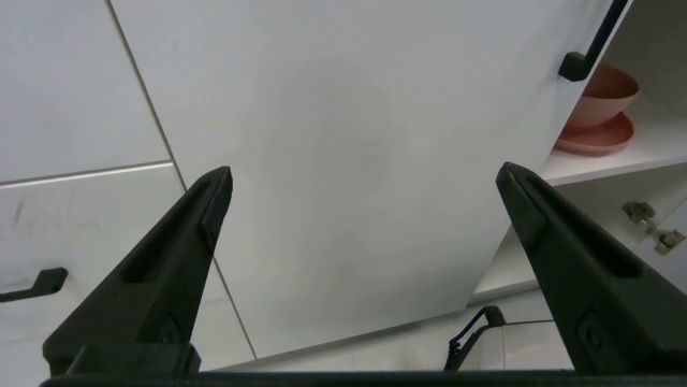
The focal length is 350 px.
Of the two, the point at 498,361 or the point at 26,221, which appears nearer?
the point at 26,221

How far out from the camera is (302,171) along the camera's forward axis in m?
0.284

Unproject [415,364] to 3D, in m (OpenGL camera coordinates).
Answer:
(0.135, -0.292, -0.622)

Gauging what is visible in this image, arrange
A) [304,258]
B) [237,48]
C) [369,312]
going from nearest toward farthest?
[237,48] < [304,258] < [369,312]

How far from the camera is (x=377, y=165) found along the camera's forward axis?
0.301m

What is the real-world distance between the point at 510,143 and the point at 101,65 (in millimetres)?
327

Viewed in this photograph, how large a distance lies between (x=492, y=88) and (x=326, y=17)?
15.0cm

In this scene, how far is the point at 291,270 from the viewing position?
0.371 metres

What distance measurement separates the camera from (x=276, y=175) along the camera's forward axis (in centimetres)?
27.9

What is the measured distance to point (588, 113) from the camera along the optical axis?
1.472ft

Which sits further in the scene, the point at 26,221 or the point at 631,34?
the point at 631,34

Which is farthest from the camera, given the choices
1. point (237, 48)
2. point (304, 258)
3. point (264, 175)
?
point (304, 258)

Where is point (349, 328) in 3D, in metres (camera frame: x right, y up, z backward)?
(0.013, -0.188, -0.519)

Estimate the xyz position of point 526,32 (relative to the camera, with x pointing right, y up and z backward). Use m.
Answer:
(0.136, 0.123, -0.250)

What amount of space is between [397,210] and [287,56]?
7.57 inches

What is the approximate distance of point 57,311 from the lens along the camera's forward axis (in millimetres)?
324

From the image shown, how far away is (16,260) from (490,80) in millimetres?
399

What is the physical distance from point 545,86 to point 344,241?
23.1 centimetres

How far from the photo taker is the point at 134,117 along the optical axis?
21.8 centimetres

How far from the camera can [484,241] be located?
452 mm

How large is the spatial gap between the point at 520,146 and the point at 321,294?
0.889 feet

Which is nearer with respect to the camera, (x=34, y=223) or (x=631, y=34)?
(x=34, y=223)

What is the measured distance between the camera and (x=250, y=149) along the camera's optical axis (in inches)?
10.06
